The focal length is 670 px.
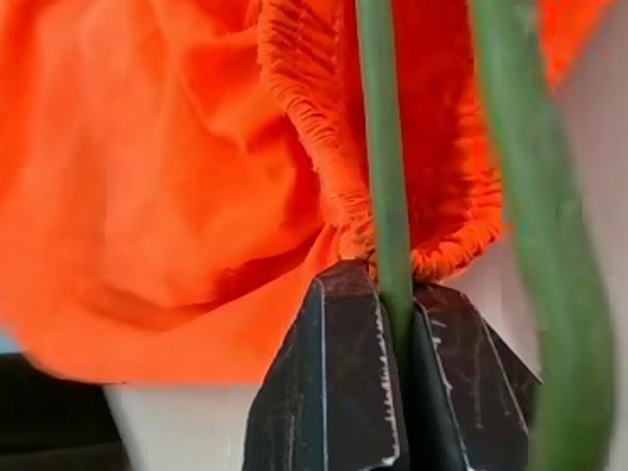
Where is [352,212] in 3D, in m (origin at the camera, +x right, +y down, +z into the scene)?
(0.005, -0.003, 0.088)

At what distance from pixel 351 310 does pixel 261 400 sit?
0.52 inches

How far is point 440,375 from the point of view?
0.063 meters

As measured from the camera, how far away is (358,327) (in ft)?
0.224

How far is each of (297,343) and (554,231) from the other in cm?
2.9

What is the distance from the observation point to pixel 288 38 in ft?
0.336

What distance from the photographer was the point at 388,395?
6.1 cm

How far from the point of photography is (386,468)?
56 mm

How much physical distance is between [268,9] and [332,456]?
7.2 cm

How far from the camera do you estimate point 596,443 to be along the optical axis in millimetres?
54

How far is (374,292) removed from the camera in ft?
0.245

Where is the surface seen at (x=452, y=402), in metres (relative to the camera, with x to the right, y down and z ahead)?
(0.013, 0.015, 0.061)

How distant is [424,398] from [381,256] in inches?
0.75

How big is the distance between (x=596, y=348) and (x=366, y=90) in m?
0.041

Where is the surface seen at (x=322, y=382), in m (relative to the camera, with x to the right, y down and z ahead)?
(0.001, 0.014, 0.062)

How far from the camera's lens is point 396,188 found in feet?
0.258

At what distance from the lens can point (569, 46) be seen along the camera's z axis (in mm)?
115
